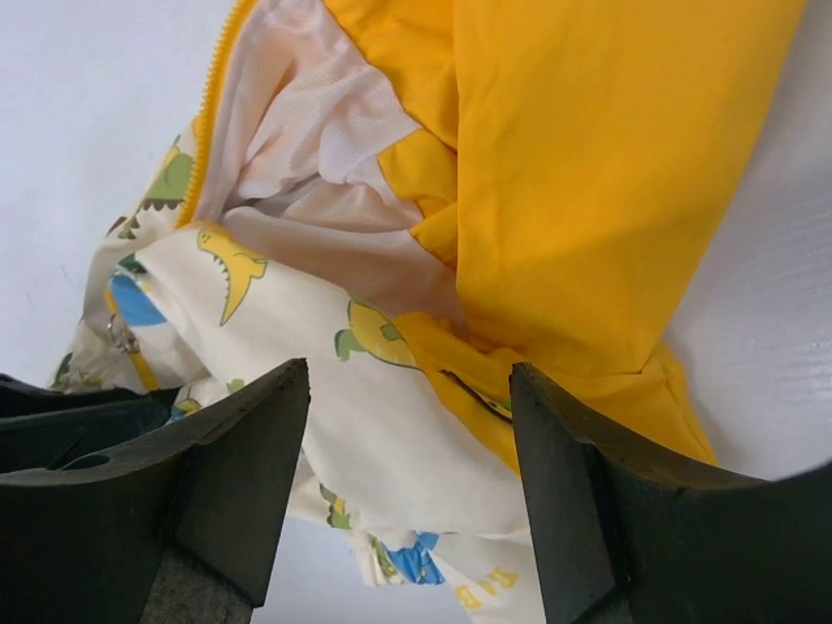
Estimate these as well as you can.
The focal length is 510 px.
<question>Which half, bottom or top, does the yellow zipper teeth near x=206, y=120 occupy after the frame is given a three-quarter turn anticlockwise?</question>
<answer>top</answer>
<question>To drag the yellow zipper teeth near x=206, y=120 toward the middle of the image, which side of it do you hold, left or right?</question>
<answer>right</answer>
